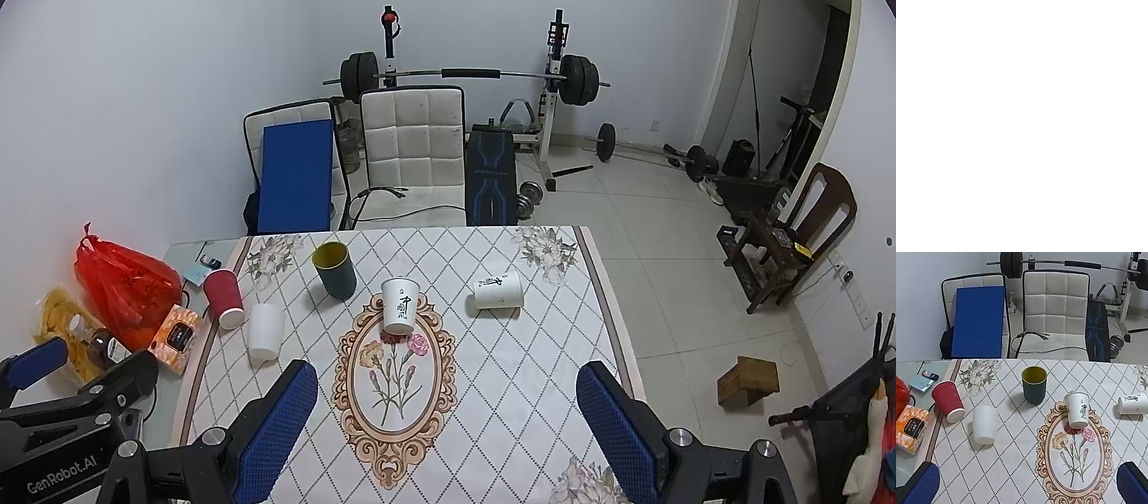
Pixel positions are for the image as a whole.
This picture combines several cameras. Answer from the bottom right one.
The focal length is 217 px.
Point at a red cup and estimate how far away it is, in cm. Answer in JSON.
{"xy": [948, 402], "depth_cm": 60.0}
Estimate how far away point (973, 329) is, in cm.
115.4
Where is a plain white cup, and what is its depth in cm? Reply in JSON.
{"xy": [984, 424], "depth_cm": 55.8}
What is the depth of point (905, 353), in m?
0.889
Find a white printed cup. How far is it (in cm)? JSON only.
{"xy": [1077, 409], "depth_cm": 57.9}
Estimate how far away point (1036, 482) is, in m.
0.519
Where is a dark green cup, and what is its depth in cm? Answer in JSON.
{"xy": [1034, 384], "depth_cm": 58.4}
